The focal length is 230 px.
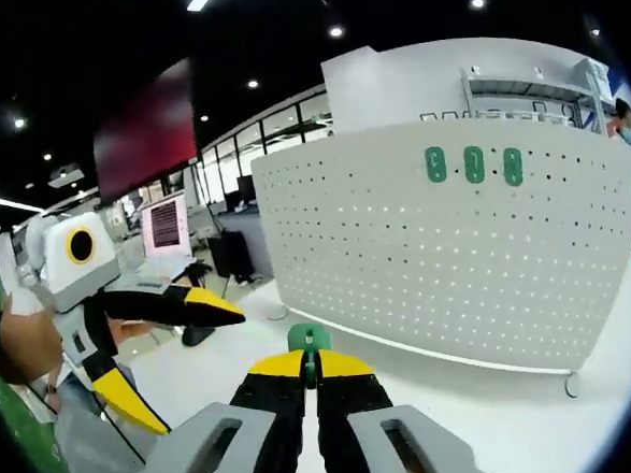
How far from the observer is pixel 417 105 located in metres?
2.070

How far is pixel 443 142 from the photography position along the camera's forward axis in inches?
9.05

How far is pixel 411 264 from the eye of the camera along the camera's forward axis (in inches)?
12.39

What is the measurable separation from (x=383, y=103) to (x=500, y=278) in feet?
8.566

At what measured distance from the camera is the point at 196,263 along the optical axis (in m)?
0.695

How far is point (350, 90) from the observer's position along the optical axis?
7.682 ft

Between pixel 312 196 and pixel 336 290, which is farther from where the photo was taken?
pixel 336 290

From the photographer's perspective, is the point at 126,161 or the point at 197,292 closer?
the point at 197,292

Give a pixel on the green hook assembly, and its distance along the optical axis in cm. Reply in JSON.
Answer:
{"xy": [309, 339], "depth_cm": 12.3}

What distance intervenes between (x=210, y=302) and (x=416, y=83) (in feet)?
9.261

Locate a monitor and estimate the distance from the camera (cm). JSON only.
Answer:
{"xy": [166, 225], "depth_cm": 71.6}

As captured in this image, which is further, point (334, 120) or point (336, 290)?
point (334, 120)

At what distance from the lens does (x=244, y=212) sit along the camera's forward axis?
2.555 m

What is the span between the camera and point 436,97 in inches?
74.94

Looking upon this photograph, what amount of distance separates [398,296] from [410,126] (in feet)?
0.842

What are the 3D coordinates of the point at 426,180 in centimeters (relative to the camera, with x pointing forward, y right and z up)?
(26.2, 14.2, 7.3)

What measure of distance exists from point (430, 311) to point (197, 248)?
470.4 cm

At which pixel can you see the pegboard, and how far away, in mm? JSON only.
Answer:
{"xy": [447, 259], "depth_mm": 275}

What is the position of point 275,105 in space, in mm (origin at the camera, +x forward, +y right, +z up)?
(3870, -759, 2558)

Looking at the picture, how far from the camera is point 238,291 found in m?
2.337
